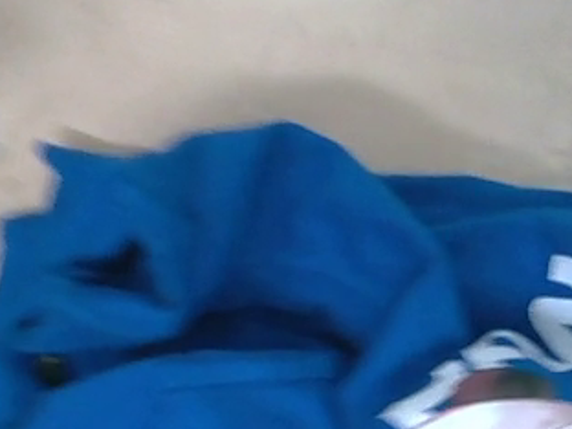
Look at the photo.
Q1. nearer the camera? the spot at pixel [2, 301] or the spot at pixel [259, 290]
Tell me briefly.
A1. The spot at pixel [259, 290] is closest.

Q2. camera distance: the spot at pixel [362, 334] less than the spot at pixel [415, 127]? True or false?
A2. True

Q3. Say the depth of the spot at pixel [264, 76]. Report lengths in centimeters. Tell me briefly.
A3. I'd say 30.3 centimeters.

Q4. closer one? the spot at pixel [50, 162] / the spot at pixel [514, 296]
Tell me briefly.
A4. Pretty sure it's the spot at pixel [514, 296].

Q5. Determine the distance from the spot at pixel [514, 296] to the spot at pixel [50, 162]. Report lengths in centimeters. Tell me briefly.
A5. Somewhere around 20.1 centimeters.

